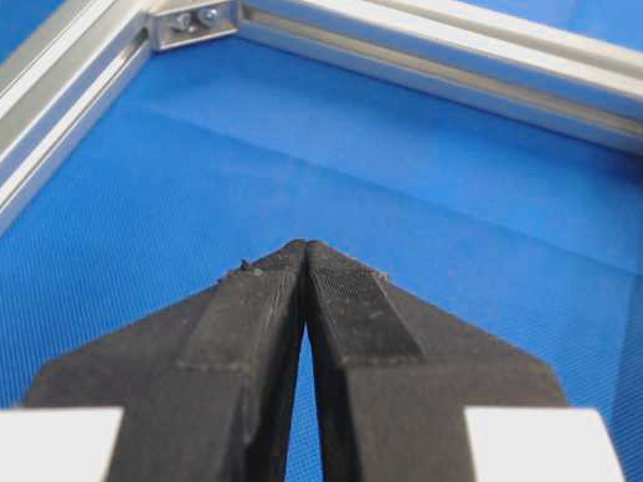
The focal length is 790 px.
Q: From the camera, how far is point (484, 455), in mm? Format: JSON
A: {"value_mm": 66}
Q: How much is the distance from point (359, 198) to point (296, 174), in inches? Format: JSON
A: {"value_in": 1.0}
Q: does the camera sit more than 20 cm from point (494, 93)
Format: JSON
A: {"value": true}
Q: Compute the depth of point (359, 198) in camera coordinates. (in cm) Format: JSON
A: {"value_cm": 30.3}
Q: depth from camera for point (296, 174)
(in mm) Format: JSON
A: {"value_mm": 308}
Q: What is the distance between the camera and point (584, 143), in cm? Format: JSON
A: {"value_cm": 33.2}
